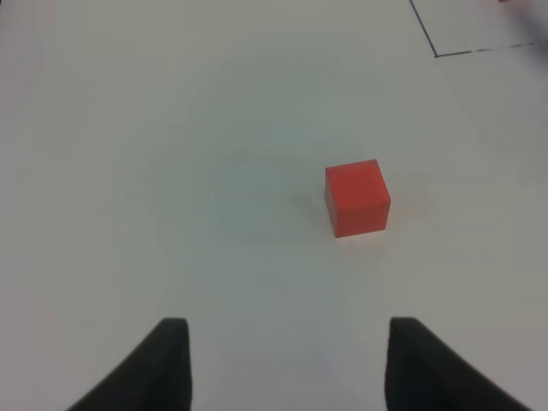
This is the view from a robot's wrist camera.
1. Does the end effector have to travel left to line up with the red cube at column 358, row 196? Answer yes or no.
no
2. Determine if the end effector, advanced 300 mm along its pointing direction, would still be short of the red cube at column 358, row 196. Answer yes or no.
no
